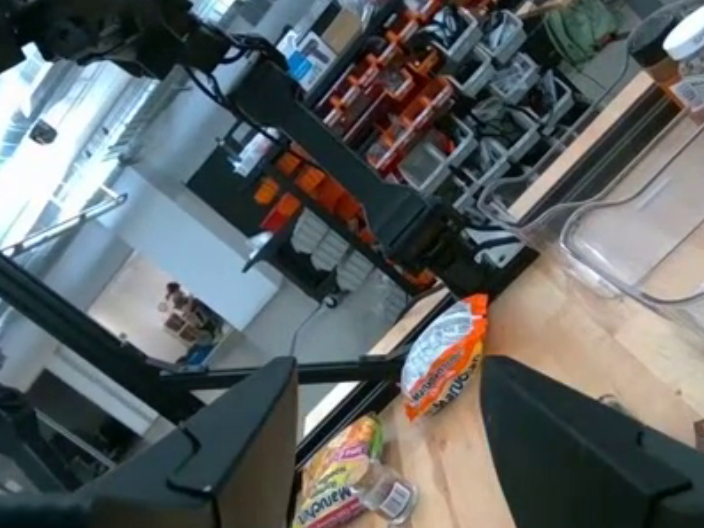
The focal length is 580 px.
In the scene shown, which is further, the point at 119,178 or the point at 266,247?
the point at 119,178

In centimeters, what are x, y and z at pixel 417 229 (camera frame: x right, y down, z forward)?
(7.1, -3.7, 63.3)

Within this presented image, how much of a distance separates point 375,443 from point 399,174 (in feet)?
5.817

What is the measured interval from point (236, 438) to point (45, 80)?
4.422 metres

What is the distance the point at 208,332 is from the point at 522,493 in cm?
510.0

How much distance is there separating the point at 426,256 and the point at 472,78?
166.3 cm

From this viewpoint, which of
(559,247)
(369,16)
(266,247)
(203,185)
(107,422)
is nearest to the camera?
(559,247)

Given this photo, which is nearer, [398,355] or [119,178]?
[398,355]

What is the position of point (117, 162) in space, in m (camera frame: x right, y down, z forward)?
(-1.957, -0.849, 4.728)

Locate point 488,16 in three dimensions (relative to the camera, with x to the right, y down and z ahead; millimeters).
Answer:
(494, -901, 2127)

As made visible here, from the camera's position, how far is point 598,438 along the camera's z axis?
0.071 meters

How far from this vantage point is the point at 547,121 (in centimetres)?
216.8

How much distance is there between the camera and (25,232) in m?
4.573

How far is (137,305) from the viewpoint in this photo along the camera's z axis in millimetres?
4893

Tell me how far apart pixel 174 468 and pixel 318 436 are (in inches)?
29.30

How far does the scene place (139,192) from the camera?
15.726 ft

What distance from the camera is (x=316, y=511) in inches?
23.36

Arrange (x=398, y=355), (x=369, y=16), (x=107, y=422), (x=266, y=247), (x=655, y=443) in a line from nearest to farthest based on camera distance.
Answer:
(x=655, y=443) < (x=398, y=355) < (x=369, y=16) < (x=266, y=247) < (x=107, y=422)

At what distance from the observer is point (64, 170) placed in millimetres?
4440

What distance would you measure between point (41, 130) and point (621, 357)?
479.8 centimetres

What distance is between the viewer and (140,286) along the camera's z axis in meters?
4.887

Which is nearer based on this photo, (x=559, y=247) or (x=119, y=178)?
(x=559, y=247)

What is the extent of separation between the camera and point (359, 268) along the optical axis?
115.68 inches
